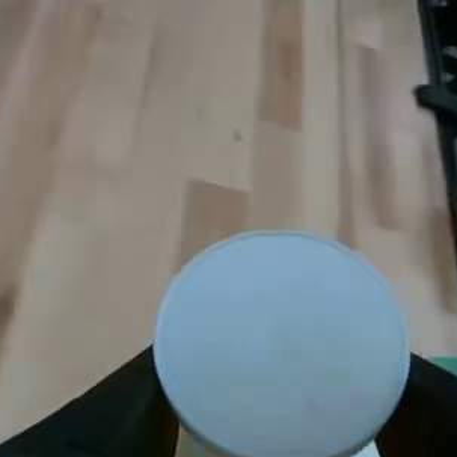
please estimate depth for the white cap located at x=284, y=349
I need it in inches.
About 3.3 inches.
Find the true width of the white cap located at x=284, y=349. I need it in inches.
roughly 1.7 inches
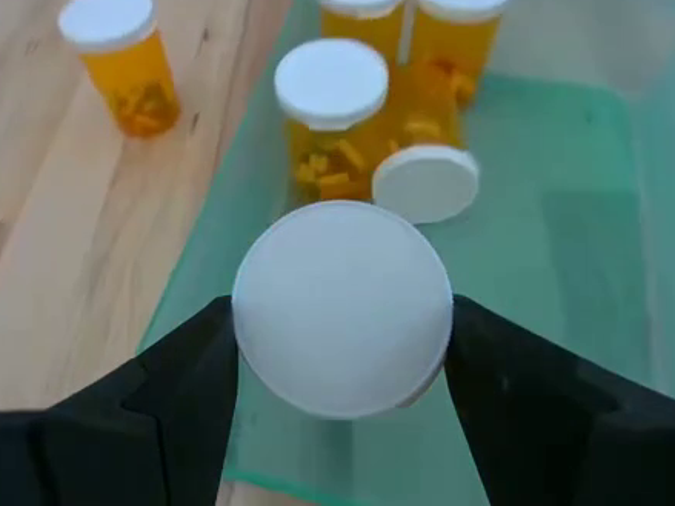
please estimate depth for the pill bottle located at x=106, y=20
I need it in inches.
About 9.1 inches.
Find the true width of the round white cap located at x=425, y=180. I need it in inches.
roughly 1.7 inches
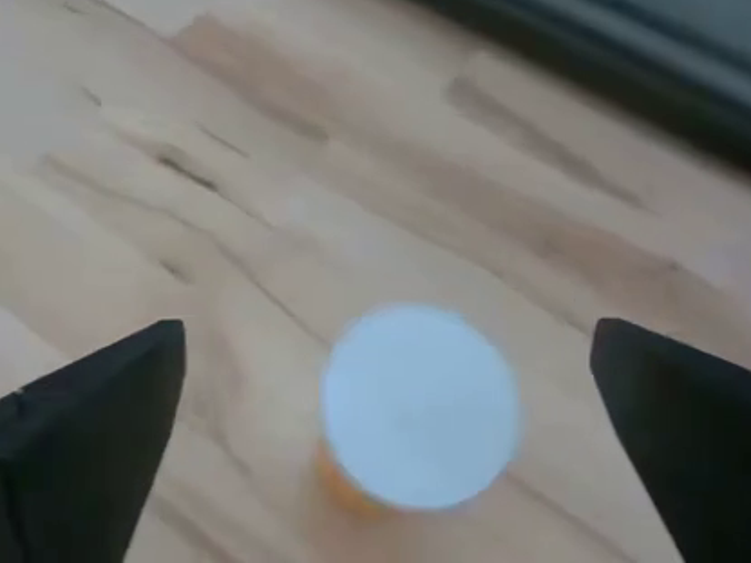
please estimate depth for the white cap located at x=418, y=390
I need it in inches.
About 5.0 inches.
